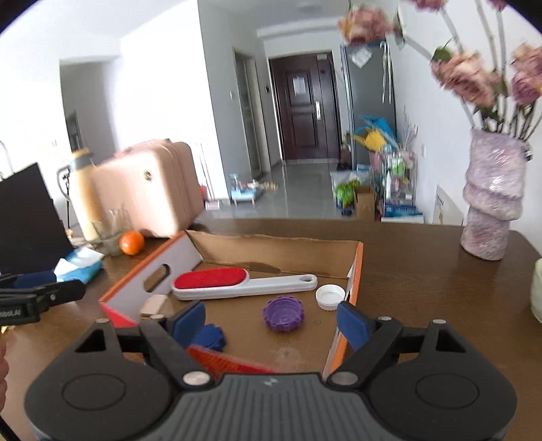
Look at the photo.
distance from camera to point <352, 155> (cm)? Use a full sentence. The camera is separated from point <352, 155> by 285.6 cm.
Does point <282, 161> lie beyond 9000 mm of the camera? no
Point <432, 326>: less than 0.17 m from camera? yes
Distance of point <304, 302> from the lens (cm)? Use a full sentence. Along the camera's viewing axis, point <304, 302> is 36.3 cm out.
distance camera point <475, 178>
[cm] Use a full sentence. Along the camera's viewing axis, point <475, 178> is 33.4 cm out.
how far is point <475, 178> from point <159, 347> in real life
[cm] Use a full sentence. A straight line from point <159, 347> to point <475, 178> would be 50.6 cm long.
